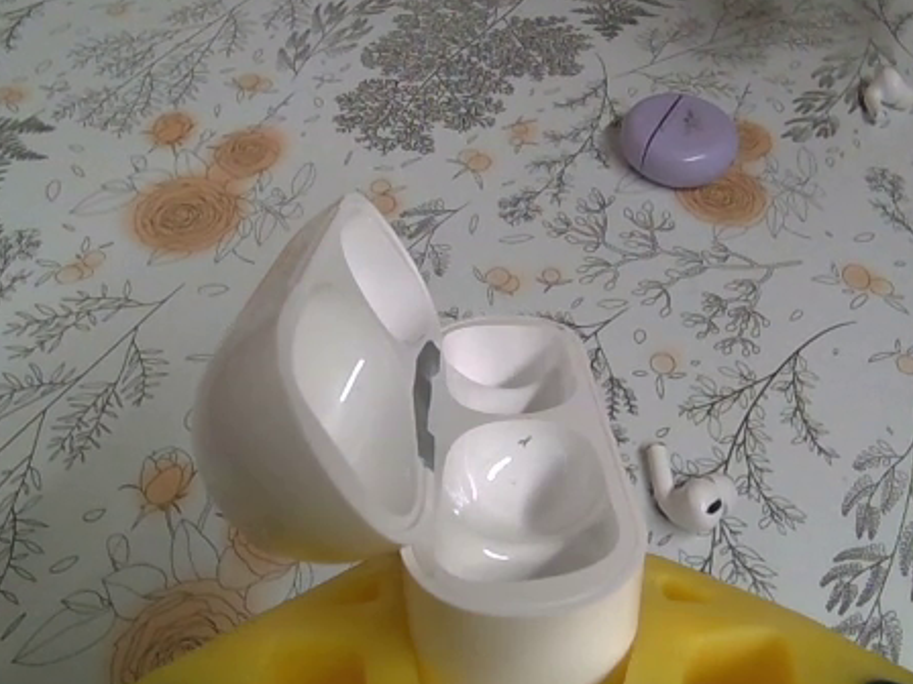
### If the robot was trying to centre the round purple disc, did its aim overshoot to the left?
yes

### Suppose the round purple disc moved straight down the image without any sideways drift. Would it end up in the right half of the frame?
yes

### Where, left or right, would the earbud at x=695, y=501 be in a left-right mirrored copy of the picture?
left

